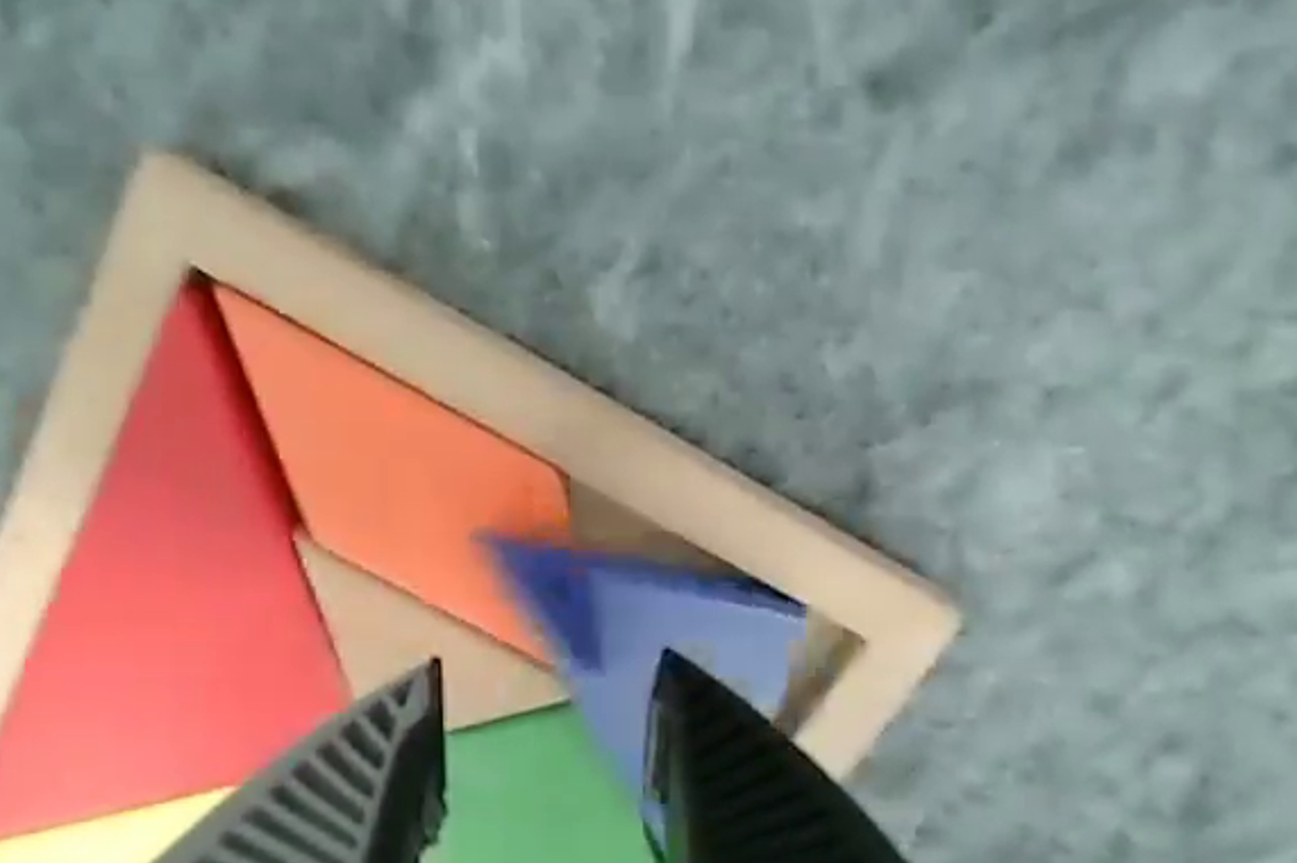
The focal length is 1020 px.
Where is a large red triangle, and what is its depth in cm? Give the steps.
Position in the image: (164, 602)
Edges: (68, 558), (339, 670)
Size in the image = √((339 - 68)² + (670 - 558)²) = 293 px
Real size ≈ 3.9 cm
Distance = focal length · real size / size in the image = 1020 · 3.9 / 293 = 13.6 cm
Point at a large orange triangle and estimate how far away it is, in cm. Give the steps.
Position in the image: (400, 473)
Edges: (338, 554), (424, 396)
Size in the image = √((424 - 338)² + (554 - 396)²) = 180 px
Real size ≈ 2.5 cm
Distance = focal length · real size / size in the image = 1020 · 2.5 / 180 = 14.2 cm
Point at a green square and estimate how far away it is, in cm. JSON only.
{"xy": [537, 816], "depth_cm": 15.4}
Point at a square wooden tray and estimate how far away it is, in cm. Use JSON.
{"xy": [141, 214], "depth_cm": 12.4}
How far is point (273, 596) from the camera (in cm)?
14.2
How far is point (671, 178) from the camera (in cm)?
12.9
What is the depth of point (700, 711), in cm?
11.5
